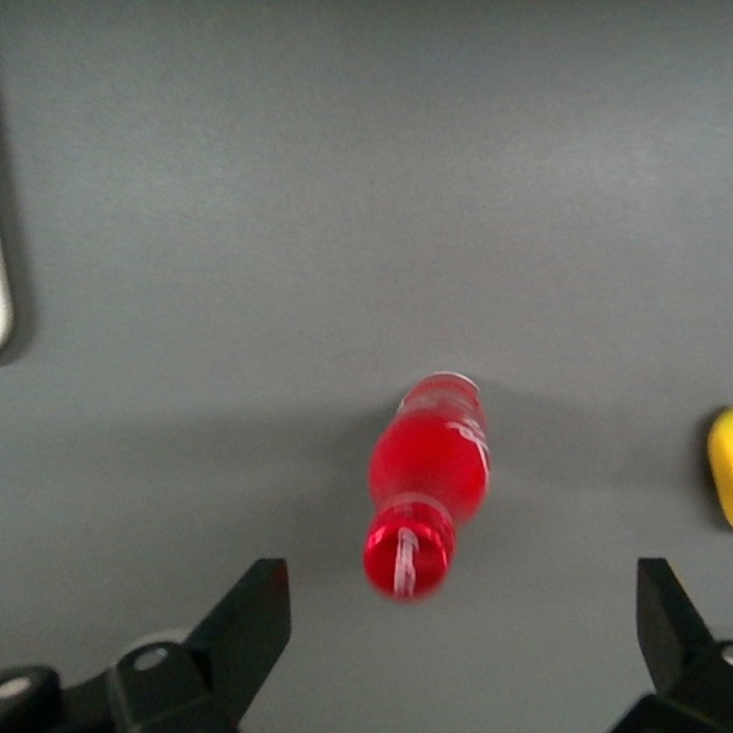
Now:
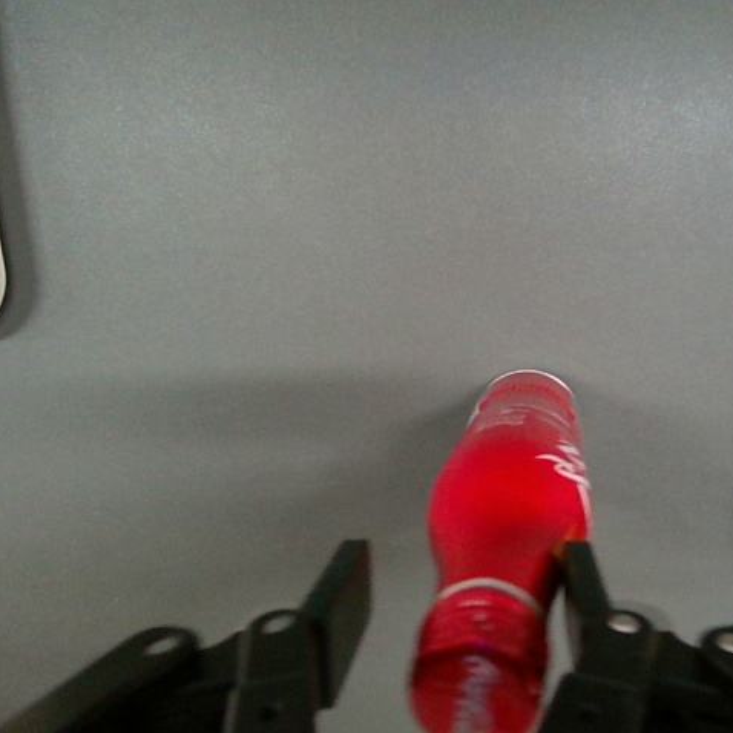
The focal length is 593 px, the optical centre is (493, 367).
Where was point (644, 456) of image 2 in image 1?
[540, 438]
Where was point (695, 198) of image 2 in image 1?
[567, 231]
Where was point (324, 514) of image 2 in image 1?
[280, 498]
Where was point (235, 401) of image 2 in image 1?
[203, 407]
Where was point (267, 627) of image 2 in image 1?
on the gripper
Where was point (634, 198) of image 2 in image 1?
[518, 232]
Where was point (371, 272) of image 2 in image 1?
[312, 298]
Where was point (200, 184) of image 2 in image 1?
[169, 233]
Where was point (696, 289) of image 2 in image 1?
[573, 302]
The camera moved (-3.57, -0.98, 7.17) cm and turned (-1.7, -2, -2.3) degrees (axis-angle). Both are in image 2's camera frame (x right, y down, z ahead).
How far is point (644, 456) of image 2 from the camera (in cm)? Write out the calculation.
In image 1: (540, 438)
Lens distortion: small
Without the rotation = (540, 438) rotated by (1.7, 2, 2.3) degrees = (558, 423)
Shift in x = 558 - 644 = -86 px
Pixels from centre = 558 - 493 = 65 px
Depth = (focal length * move right - pixels from centre * move ahead) / shift = (593 * (-3.57) - 65 * 7.17) / (-86) = (-2117.01 - 466.05) / (-86) = -2583.06 / (-86) = 30.0 cm
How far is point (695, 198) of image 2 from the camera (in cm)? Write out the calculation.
In image 1: (567, 231)
Lens distortion: small
Without the rotation = (567, 231) rotated by (1.7, 2, 2.3) degrees = (595, 215)
Shift in x = 595 - 695 = -100 px
Pixels from centre = 595 - 493 = 102 px
Depth = (focal length * move right - pixels from centre * move ahead) / shift = (593 * (-3.57) - 102 * 7.17) / (-100) = (-2117.01 - 731.34) / (-100) = -2848.35 / (-100) = 28.5 cm
